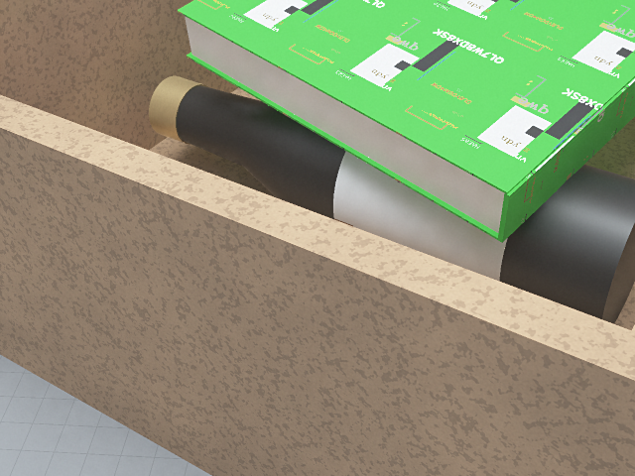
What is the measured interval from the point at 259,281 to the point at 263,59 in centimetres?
15.0

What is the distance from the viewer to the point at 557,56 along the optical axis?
336mm

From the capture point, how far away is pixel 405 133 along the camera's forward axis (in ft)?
1.018

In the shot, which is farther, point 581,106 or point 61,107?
point 61,107

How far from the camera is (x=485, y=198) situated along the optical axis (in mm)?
301

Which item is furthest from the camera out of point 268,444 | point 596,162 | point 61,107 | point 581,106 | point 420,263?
point 596,162

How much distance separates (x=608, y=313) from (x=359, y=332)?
0.150 m

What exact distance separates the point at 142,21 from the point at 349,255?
262 millimetres

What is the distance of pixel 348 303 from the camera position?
0.684 ft

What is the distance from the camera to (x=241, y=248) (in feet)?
0.723

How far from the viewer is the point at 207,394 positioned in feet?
0.890

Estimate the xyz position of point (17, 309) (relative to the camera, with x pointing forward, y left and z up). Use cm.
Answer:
(31.7, 10.9, -2.6)

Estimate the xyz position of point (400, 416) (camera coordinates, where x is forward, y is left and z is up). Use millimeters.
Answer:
(221, -21, -45)

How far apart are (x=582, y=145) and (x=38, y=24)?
22.9 centimetres

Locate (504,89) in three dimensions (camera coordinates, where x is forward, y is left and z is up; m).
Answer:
(0.324, -0.069, 0.055)

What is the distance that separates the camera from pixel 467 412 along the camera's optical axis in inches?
8.09

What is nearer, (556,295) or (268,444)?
(268,444)

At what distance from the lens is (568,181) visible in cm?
32.3

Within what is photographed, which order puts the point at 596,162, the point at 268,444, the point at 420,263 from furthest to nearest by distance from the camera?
the point at 596,162 > the point at 268,444 > the point at 420,263

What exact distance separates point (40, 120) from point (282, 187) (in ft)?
0.453

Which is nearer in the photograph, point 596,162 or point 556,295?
point 556,295

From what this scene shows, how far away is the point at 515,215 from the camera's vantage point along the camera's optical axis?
30.2cm
